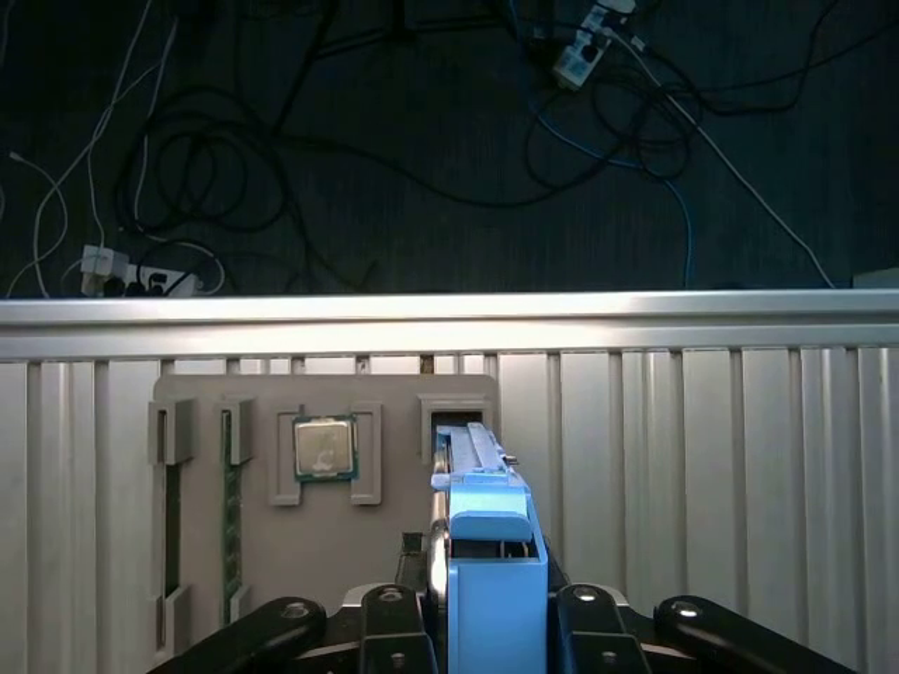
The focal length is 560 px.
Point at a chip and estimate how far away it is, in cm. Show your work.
Location: (325, 450)
Edges: (323, 417), (326, 479)
Span in the image = sqrt((326 - 323)^2 + (479 - 417)^2) = 62 px
Physical span ≈ 3.6 cm
Distance from the camera = focal length * physical span / span in the image = 560 * 3.6 / 62 = 32.5 cm
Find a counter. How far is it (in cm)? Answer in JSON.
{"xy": [703, 465], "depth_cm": 35.2}
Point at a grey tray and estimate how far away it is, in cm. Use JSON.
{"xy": [381, 539], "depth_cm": 33.2}
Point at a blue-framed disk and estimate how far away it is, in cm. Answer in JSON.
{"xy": [485, 527], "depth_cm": 12.1}
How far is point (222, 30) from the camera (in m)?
1.185
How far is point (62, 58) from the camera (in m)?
1.179
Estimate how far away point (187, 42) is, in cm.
118.4
